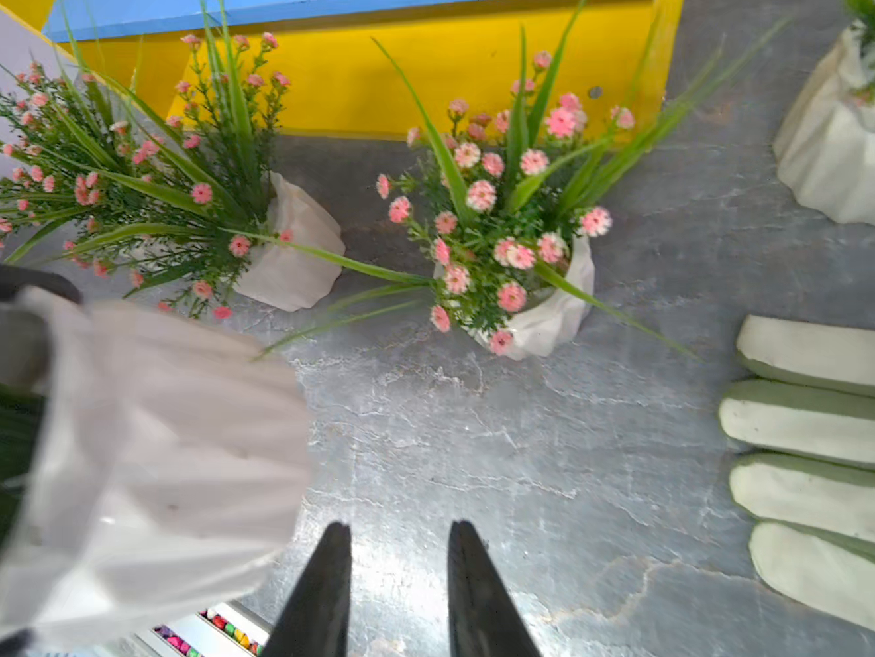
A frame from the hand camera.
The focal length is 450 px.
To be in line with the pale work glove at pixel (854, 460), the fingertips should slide 22.7 cm to the right.
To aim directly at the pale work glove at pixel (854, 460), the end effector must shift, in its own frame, down.
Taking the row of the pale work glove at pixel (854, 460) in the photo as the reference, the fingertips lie below it.
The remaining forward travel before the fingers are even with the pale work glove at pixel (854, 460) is 10.3 cm.
